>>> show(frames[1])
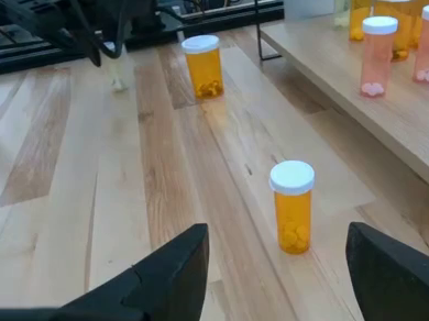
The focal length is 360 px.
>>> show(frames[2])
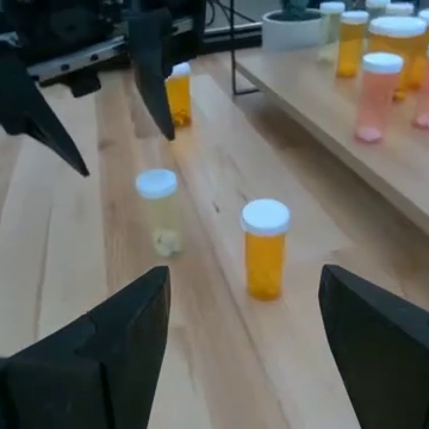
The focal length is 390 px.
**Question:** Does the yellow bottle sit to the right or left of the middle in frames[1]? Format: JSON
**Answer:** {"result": "right"}

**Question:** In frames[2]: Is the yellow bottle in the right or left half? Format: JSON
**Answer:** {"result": "right"}

